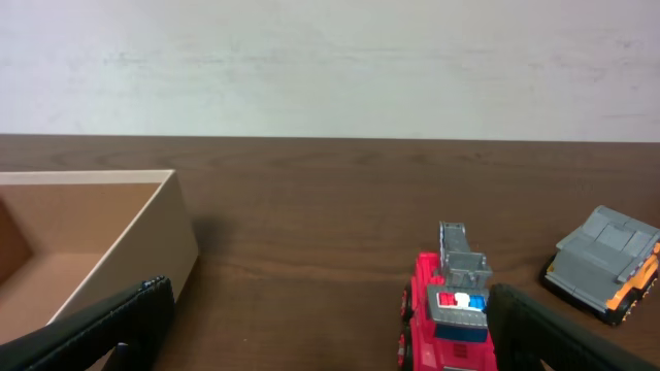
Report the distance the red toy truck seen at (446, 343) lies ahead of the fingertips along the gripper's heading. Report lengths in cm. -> About 8.0 cm.
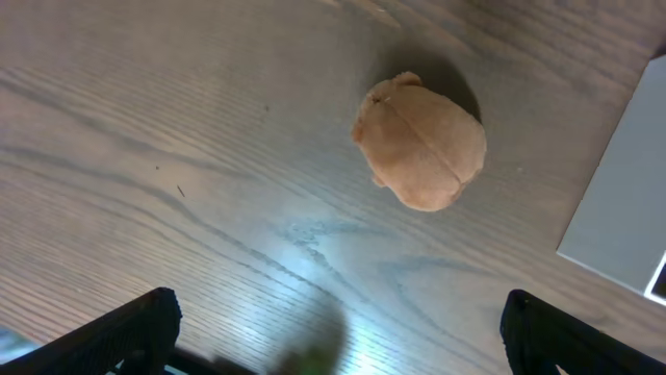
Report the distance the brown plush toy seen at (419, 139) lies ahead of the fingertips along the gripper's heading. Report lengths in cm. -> About 16.1 cm.
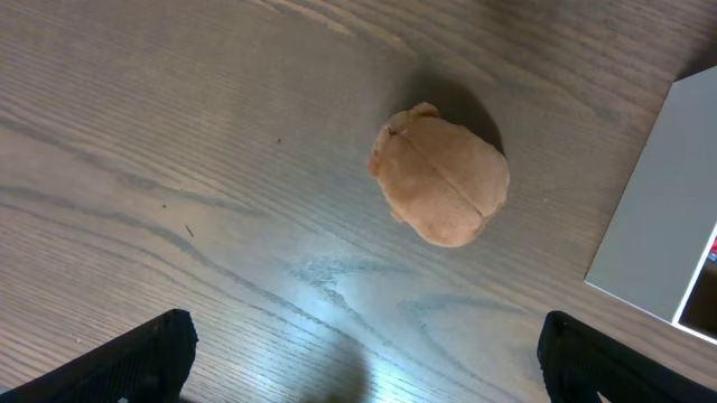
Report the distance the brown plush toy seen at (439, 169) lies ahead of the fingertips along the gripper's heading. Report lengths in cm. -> About 16.2 cm.
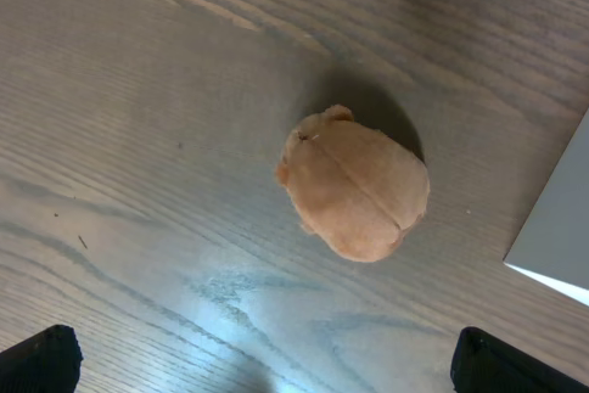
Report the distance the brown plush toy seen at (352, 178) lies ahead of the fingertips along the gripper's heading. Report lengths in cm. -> About 16.1 cm.
